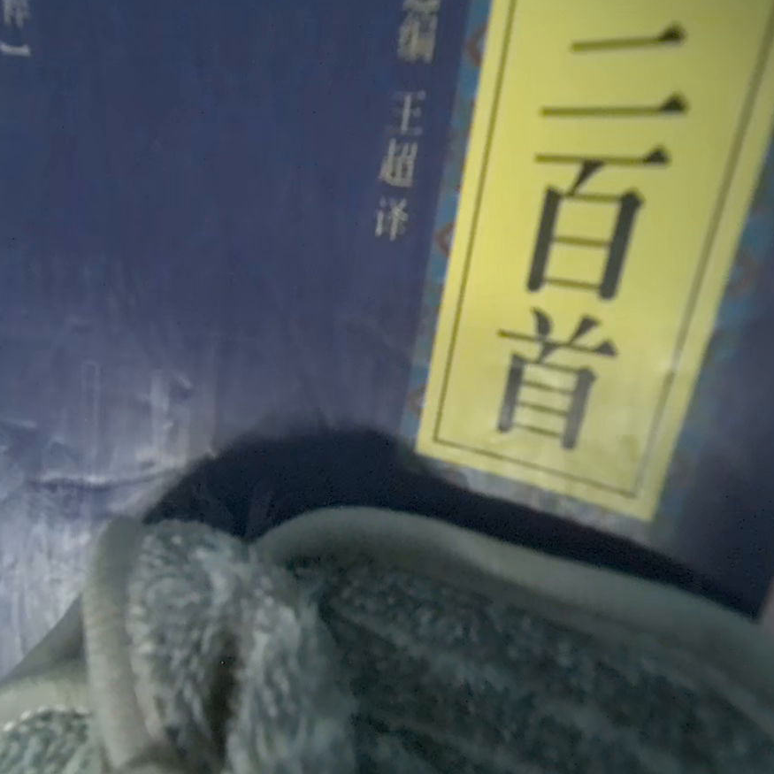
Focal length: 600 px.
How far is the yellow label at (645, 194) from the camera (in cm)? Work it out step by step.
True size ≈ 3.2 cm
Edge pixels: (469, 142), (743, 224)
Size in the image = √((743 - 469)² + (224 - 142)²) = 286 px
Depth = focal length × true size / size in the image = 600 × 3.2 / 286 = 6.7 cm
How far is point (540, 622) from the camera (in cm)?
7.8
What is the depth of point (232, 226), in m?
0.086
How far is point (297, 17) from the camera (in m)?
0.078
